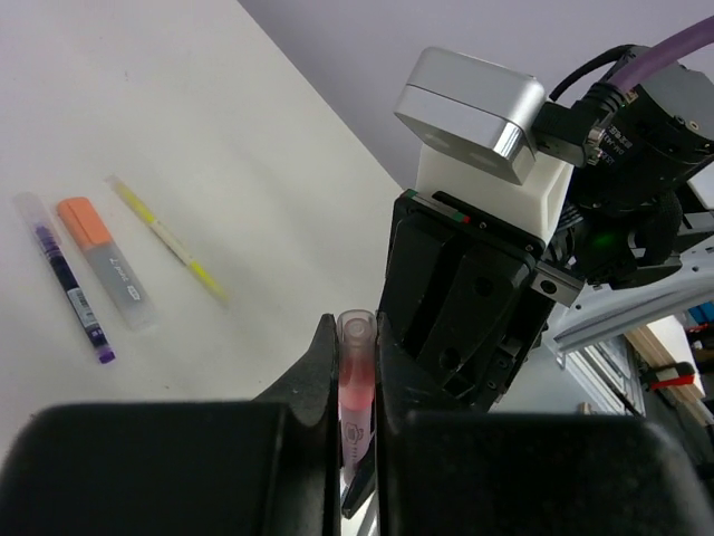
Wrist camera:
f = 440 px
[request] Depth to the purple pen, please. Reply in plain English.
[reply] The purple pen lies at roughly 0.310 m from the camera.
[request] Where in the image do you see the white table, and how far from the camera (in metres)?
[reply] (167, 67), 0.493 m
